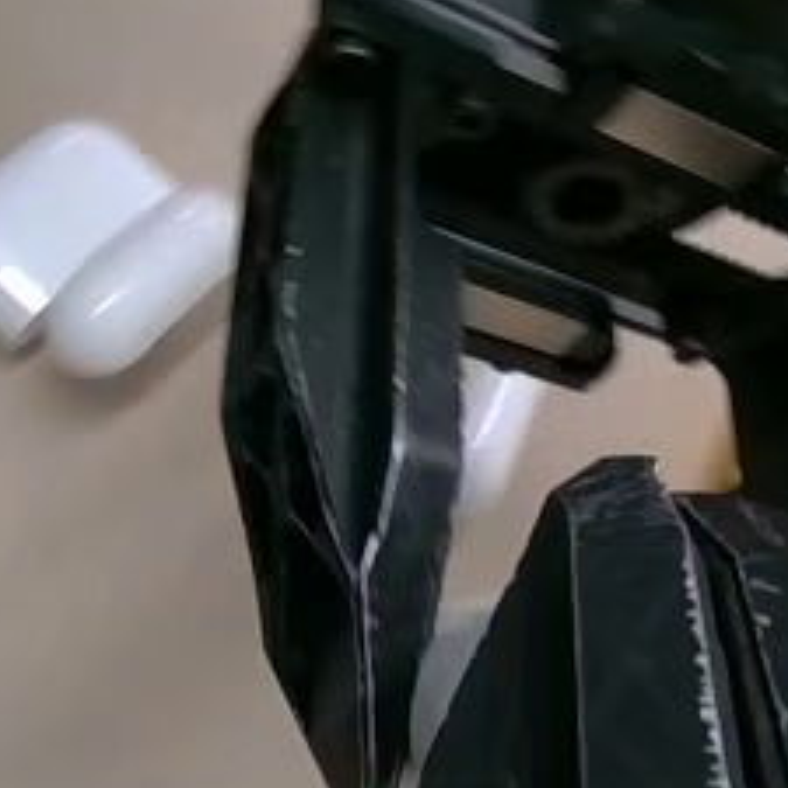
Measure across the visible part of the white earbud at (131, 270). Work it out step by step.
Physical size: about 2.3 cm
Edge pixels: (105, 241), (178, 322)
Size in the image = sqrt((178 - 105)^2 + (322 - 241)^2) = 109 px
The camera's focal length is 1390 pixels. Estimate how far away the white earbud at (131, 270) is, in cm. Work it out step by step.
Depth = focal length * physical size / size in the image = 1390 * 2.3 / 109 = 29.3 cm
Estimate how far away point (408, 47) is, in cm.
13.6
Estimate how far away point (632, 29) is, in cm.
13.5
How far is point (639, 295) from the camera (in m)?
0.176
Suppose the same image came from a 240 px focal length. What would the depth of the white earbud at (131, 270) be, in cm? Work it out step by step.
Depth = focal length * physical size / size in the image = 240 * 2.3 / 109 = 5.1 cm
